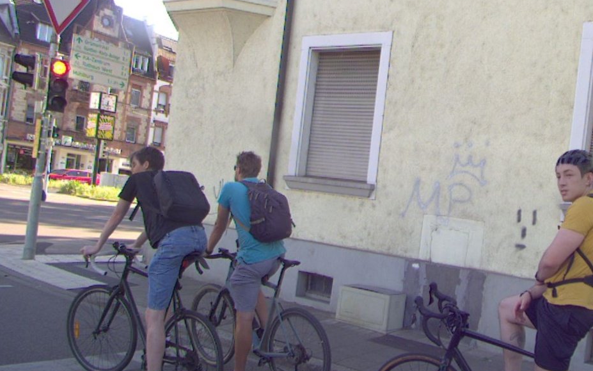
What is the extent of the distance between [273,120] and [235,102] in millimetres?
891

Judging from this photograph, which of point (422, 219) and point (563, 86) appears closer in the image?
point (563, 86)

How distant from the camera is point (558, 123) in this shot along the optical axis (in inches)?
259

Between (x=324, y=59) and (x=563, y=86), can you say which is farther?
(x=324, y=59)

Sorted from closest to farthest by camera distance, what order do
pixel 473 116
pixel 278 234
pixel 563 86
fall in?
pixel 278 234
pixel 563 86
pixel 473 116

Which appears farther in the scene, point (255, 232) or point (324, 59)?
point (324, 59)

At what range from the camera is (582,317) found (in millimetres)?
3196

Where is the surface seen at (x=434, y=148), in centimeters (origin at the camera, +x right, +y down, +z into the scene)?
(169, -44, 756)

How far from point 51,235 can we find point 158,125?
185 feet

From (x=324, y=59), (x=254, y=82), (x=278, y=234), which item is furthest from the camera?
(x=254, y=82)

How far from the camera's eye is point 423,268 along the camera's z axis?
7464 mm

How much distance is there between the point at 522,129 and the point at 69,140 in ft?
197

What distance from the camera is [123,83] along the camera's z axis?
39.0 feet

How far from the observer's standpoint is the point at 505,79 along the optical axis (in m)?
7.03

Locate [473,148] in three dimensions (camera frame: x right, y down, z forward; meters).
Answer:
(2.08, -0.43, 7.24)

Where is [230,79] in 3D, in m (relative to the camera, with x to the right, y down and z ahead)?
(-0.95, -1.55, 10.10)

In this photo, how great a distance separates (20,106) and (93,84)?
5381 centimetres

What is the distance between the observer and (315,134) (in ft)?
29.7

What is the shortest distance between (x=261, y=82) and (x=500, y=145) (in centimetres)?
398

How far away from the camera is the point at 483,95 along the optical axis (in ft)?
23.6

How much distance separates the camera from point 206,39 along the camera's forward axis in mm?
10312

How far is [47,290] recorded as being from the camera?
8903 millimetres

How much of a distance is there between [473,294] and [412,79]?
2689 millimetres
